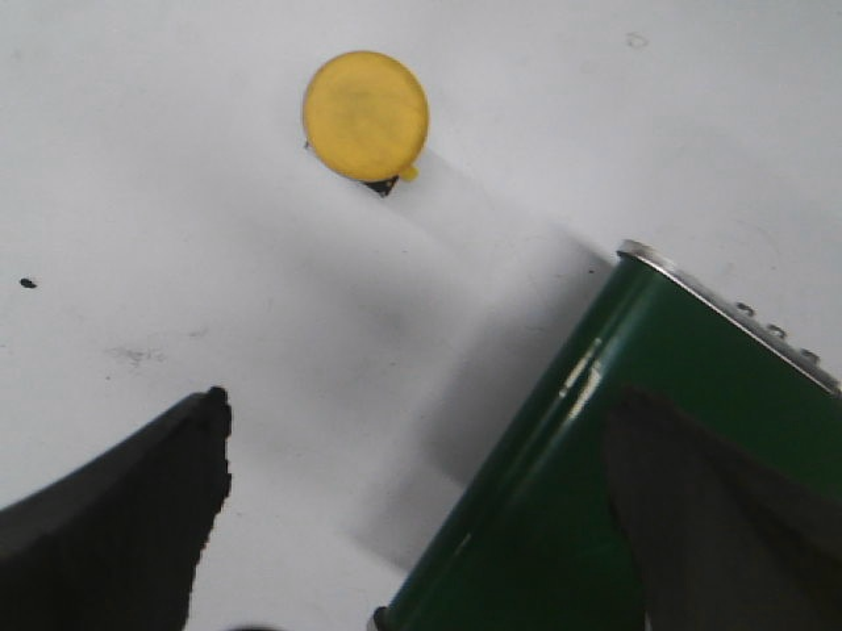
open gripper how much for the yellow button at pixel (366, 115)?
~38 millimeters.
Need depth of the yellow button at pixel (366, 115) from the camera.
~195 millimeters.
